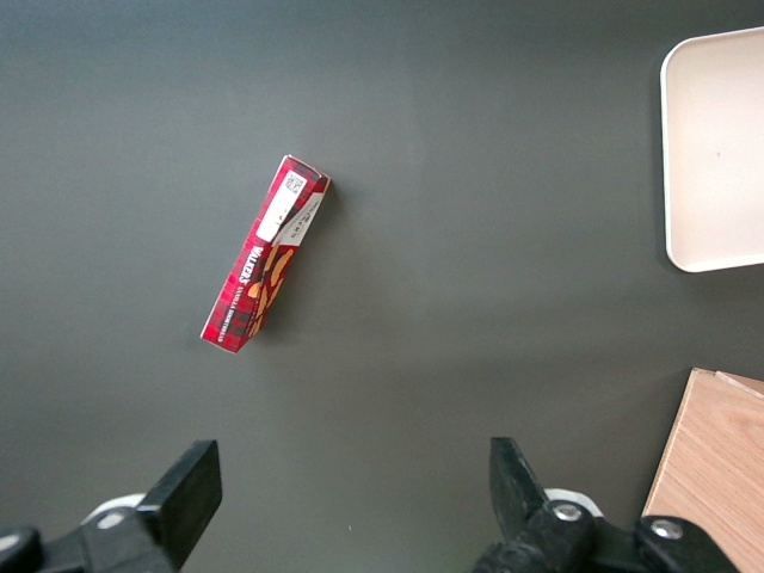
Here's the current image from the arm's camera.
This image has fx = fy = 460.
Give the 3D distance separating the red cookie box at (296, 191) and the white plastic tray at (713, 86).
0.49m
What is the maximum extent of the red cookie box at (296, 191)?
0.21m
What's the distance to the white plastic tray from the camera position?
0.53m
